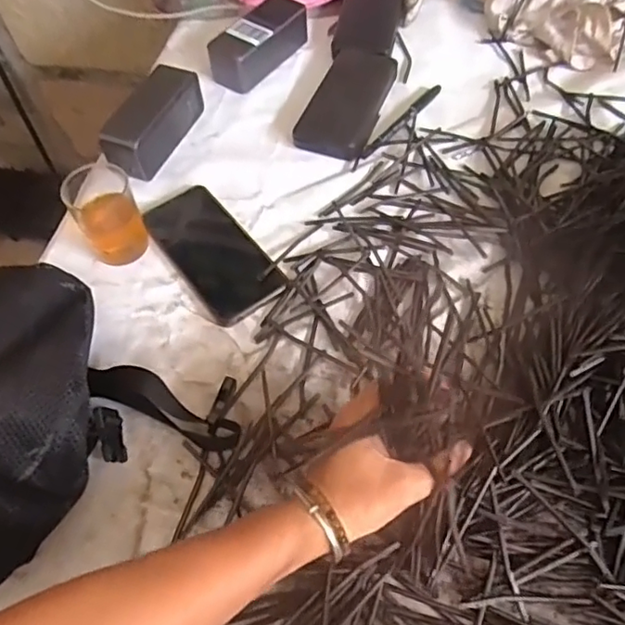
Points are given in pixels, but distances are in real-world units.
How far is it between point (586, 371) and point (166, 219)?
0.926 m

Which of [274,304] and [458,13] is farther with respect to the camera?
[458,13]

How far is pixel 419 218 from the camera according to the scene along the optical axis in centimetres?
57.8

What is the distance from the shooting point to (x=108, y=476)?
443 millimetres

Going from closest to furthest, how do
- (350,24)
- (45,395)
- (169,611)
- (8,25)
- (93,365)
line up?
(169,611), (45,395), (93,365), (350,24), (8,25)

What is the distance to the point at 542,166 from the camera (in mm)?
601

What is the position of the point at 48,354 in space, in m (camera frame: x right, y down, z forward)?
(-0.190, 0.030, 0.418)

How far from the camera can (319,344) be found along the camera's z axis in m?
0.504

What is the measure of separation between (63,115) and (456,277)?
3.641 feet

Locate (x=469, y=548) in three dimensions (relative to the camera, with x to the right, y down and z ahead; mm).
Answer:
(110, 164, 405)

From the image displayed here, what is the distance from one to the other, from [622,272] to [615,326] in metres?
0.050

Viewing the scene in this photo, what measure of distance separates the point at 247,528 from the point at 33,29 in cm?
115.9

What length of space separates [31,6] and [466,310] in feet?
3.404

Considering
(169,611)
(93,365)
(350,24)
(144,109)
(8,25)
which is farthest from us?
(8,25)

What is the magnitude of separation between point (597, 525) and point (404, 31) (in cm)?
61.2

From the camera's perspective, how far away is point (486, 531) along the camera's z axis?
1.344ft

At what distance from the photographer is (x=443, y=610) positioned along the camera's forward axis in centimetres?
38.8

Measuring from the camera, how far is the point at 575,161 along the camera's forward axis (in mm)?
593

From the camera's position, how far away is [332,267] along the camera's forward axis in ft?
1.785

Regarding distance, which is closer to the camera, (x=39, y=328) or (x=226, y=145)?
(x=39, y=328)

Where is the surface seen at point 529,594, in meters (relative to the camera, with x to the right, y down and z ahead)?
(0.145, 0.188, 0.386)

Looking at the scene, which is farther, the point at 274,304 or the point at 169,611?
the point at 274,304

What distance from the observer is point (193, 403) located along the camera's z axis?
474 mm
